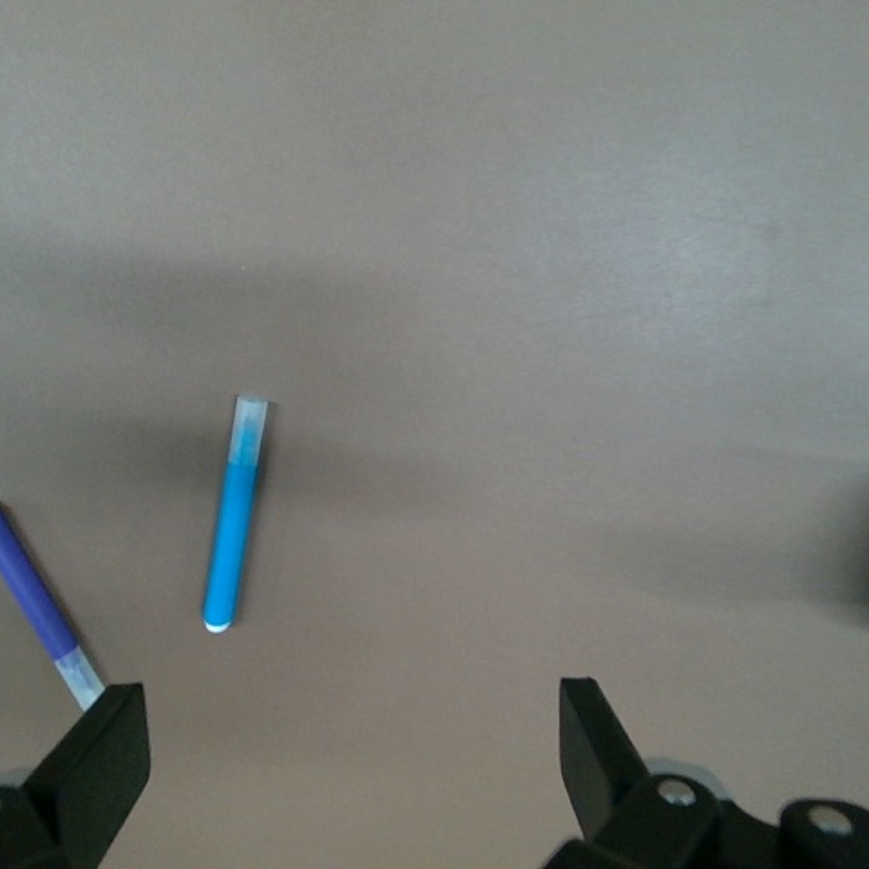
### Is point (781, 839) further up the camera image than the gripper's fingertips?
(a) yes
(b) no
b

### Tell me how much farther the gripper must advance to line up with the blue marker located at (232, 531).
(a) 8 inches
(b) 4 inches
a

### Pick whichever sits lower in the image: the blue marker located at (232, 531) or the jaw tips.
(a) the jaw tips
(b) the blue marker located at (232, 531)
a

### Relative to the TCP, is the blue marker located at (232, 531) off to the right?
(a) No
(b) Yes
a

